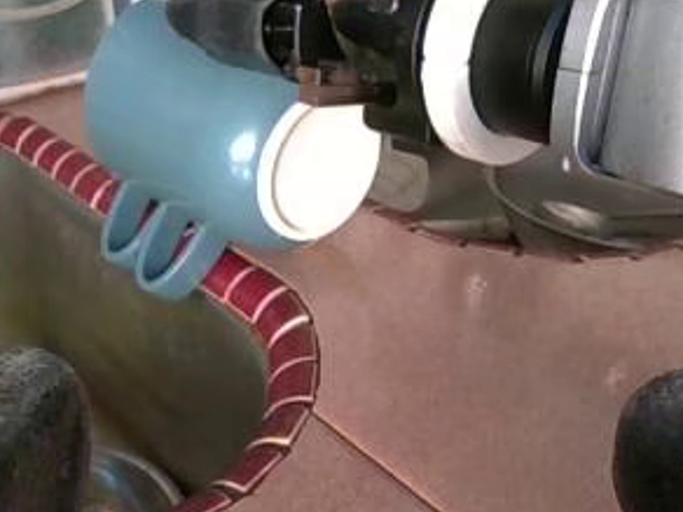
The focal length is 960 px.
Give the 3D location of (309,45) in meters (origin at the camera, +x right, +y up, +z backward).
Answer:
(-0.010, 0.063, -0.289)

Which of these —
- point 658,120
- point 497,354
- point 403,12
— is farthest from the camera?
point 497,354

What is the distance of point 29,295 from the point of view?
0.487 m

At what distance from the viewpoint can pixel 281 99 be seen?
0.310m

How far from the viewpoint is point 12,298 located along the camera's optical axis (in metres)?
0.497

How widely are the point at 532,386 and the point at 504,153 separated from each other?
0.230 feet

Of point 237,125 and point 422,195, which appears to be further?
point 422,195

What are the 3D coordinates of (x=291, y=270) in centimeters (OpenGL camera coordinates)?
(-1.9, -0.5, -34.5)

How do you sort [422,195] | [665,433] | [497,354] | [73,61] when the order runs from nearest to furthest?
[665,433]
[497,354]
[422,195]
[73,61]

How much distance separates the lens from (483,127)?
0.911ft

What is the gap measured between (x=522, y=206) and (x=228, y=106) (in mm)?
123

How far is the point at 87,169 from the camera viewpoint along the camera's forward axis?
16.77 inches

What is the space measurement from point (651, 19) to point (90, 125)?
22.2cm

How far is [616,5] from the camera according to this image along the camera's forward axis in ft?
0.774

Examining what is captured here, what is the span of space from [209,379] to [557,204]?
0.490 feet

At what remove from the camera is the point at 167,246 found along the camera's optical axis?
356 mm

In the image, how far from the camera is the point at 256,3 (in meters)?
0.292

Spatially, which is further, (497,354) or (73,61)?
(73,61)

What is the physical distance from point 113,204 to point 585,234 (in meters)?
0.185

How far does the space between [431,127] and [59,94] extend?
10.94 inches

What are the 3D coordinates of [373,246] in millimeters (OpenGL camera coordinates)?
(11, 3, -360)

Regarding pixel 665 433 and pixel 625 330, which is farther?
pixel 625 330

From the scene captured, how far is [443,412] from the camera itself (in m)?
0.275
